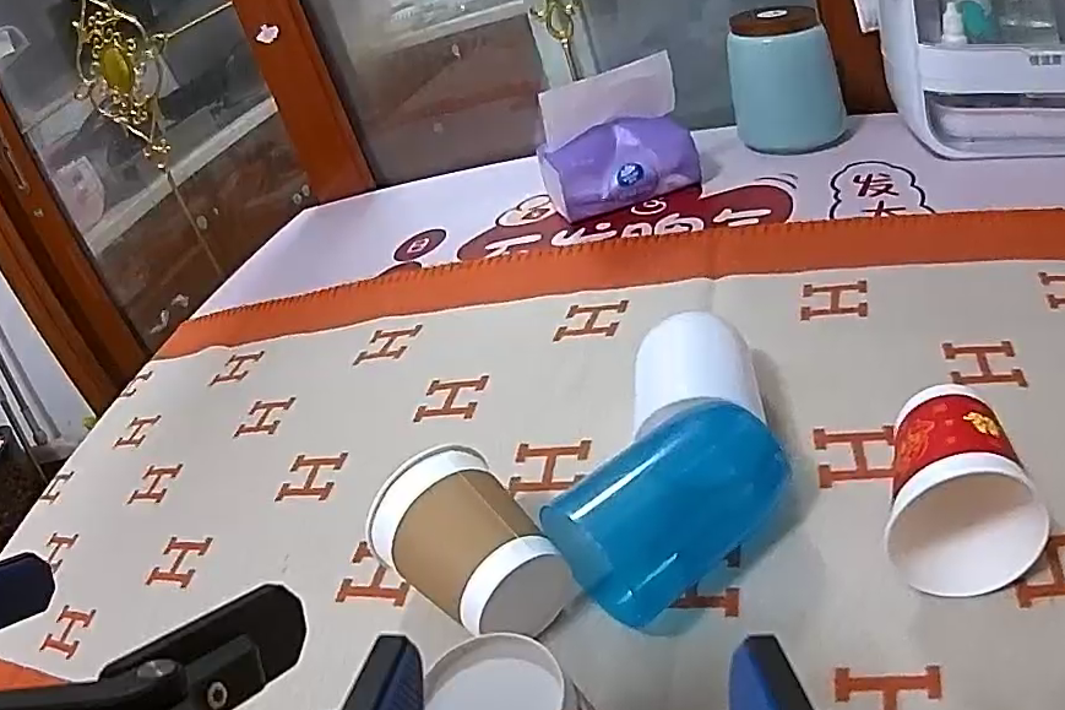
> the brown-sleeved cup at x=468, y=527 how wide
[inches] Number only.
2.4
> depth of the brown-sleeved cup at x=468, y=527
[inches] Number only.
13.1
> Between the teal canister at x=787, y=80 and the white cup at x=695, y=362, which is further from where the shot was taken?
teal canister
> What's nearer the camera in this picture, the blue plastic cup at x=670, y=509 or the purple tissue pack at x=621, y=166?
blue plastic cup
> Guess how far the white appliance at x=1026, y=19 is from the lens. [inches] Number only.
19.3
